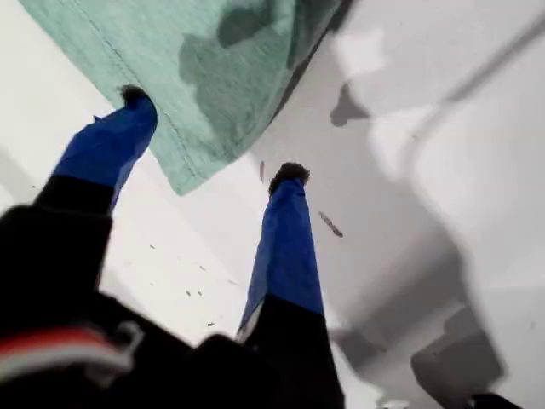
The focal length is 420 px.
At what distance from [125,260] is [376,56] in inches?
7.89

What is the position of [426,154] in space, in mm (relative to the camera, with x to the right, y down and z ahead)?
(62, -20, 166)

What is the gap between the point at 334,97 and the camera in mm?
167

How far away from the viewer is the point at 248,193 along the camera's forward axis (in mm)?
208

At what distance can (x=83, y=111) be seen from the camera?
21.7cm

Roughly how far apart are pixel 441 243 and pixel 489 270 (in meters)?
0.02

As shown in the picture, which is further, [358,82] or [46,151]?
[46,151]

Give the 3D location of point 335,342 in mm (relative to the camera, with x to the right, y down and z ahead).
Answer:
(38, 81, 245)

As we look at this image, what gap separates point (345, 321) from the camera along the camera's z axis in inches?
9.13

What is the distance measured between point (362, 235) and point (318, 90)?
7.1 centimetres

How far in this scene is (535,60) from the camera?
0.14 meters

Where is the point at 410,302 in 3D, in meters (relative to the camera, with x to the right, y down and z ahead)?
(0.070, 0.049, 0.208)

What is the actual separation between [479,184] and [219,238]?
5.20 inches

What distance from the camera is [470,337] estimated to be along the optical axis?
0.21 meters

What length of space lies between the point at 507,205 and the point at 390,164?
0.05 m

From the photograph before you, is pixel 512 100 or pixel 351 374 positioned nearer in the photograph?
pixel 512 100

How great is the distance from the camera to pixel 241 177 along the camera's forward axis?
205 millimetres

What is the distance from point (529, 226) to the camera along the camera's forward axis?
16.6cm

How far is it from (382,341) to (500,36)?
0.16 meters

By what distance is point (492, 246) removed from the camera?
0.18 meters
